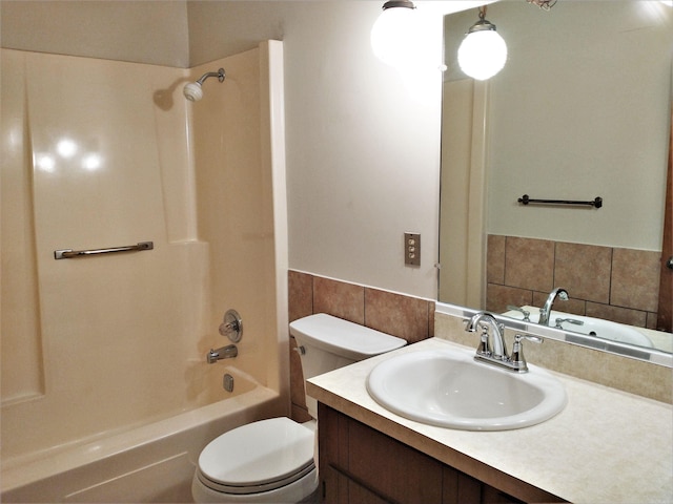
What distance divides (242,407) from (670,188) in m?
1.56

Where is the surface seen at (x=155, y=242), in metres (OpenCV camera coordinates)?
(-0.83, -0.05, 2.55)

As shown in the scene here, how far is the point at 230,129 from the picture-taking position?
2.33 m

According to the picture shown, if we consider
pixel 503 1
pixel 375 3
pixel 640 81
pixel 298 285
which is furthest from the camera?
pixel 298 285

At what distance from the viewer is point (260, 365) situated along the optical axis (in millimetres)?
2307

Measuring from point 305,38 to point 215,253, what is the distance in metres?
1.08

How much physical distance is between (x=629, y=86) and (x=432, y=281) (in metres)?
0.72

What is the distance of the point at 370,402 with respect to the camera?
122 cm

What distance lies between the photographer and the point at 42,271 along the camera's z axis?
2258mm

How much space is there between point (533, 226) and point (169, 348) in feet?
6.02

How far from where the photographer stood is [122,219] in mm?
2453

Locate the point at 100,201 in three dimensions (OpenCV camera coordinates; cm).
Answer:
(-102, -22, 239)

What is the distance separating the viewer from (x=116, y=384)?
2.47 meters

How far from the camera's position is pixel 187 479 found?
6.43ft

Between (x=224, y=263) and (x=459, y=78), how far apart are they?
55.1 inches

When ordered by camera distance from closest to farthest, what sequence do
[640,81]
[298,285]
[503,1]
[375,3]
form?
1. [640,81]
2. [503,1]
3. [375,3]
4. [298,285]

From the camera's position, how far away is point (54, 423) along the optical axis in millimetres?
2311

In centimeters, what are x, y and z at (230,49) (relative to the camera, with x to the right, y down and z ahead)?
(-44, -84, 231)

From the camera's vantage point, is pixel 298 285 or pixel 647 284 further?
pixel 298 285

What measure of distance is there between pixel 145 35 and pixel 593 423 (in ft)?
7.73

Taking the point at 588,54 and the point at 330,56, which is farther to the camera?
the point at 330,56

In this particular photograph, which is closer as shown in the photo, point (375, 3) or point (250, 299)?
point (375, 3)

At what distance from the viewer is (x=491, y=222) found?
151cm
